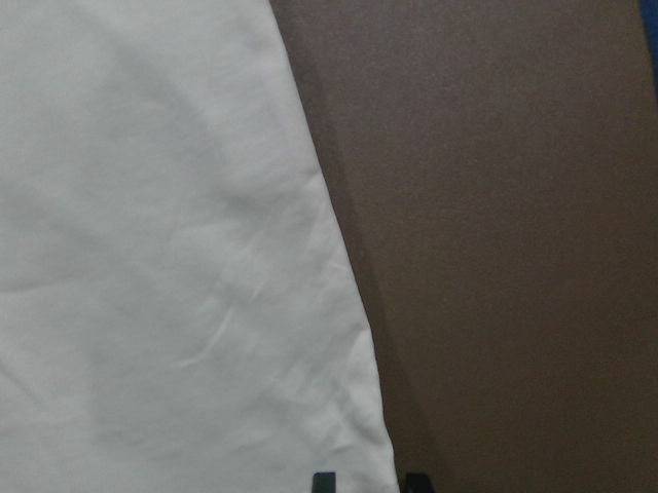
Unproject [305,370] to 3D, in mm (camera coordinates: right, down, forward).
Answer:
(-8, 43, 163)

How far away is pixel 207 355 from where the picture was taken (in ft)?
0.541

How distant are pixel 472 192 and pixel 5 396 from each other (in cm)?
18.0

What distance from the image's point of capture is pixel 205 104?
0.167 meters

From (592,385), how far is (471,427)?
0.139 feet

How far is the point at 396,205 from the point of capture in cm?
16.4

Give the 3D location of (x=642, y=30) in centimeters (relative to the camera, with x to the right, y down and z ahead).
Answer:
(10.6, -7.3, 16.1)

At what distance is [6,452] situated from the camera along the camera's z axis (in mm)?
168

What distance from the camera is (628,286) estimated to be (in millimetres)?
158

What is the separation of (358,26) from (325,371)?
0.121 meters

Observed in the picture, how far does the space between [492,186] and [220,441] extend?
128mm

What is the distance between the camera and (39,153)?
171 mm

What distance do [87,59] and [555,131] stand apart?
0.166 metres

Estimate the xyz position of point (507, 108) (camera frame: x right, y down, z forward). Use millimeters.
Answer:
(61, -47, 163)

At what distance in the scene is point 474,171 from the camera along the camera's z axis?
16.2 cm

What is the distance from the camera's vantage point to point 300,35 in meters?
0.168

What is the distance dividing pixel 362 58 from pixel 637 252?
0.374 ft

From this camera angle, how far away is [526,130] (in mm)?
162
